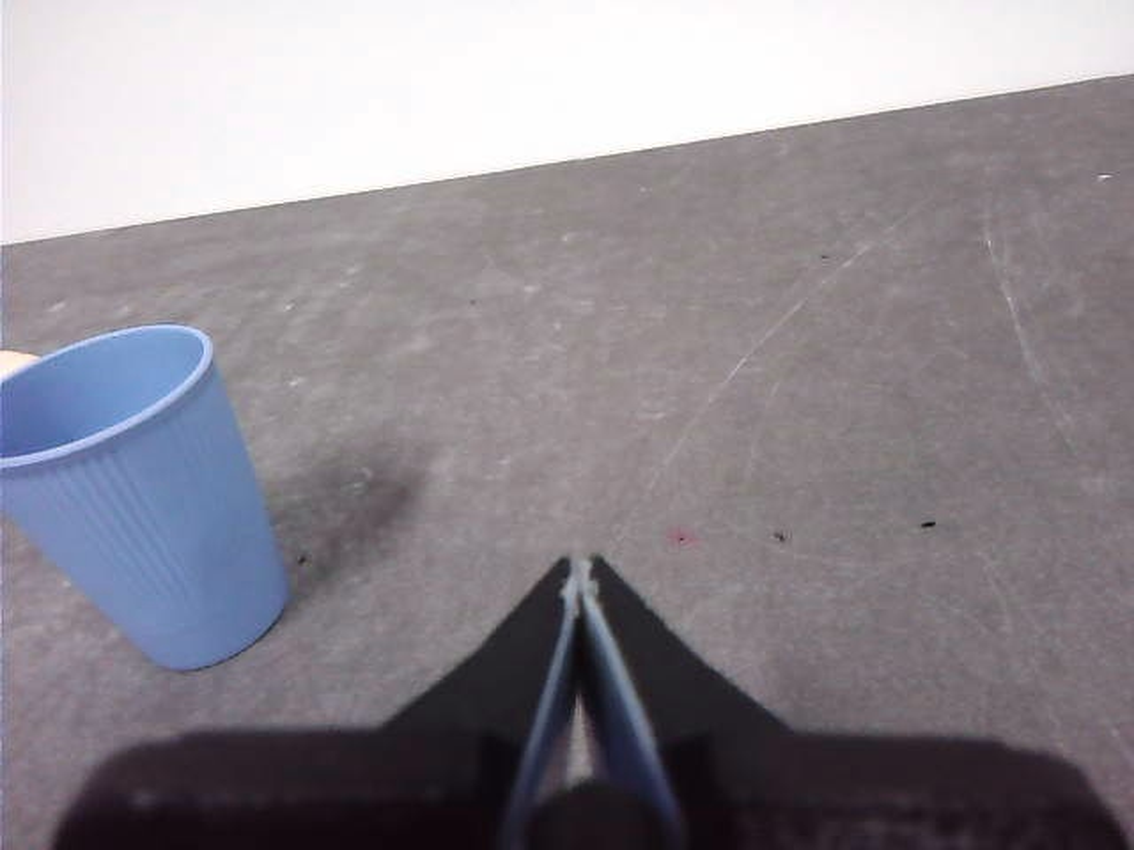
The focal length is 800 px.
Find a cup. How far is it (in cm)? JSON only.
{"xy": [128, 479], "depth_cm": 22.8}
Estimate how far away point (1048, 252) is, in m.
0.428
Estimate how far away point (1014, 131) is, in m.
0.581
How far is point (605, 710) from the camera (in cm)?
8.9
